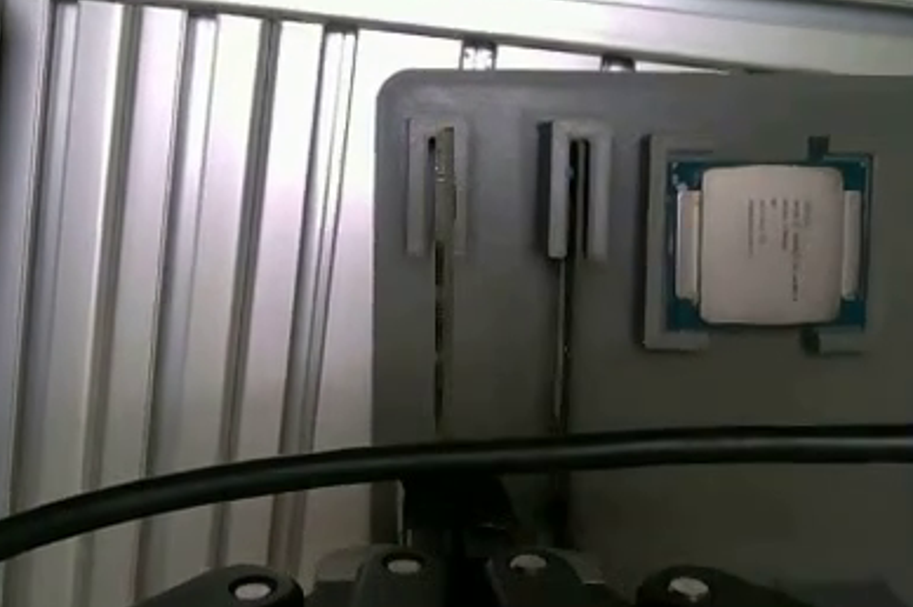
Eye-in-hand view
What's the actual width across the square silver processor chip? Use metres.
0.050 metres
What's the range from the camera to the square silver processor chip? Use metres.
0.246 metres
